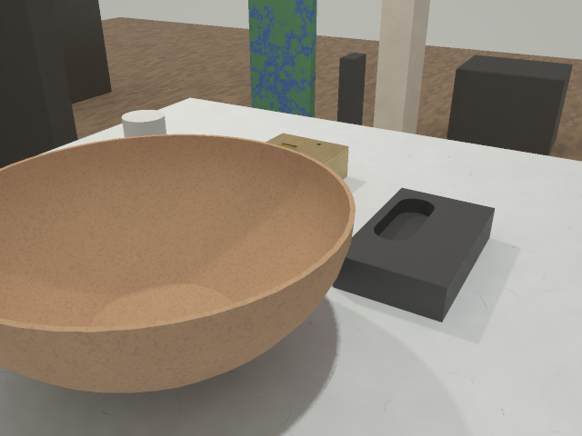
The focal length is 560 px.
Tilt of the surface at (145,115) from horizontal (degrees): 0
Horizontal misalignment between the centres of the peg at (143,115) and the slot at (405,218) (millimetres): 237
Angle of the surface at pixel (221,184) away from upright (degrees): 26
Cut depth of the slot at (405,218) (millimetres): 14
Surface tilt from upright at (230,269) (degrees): 56
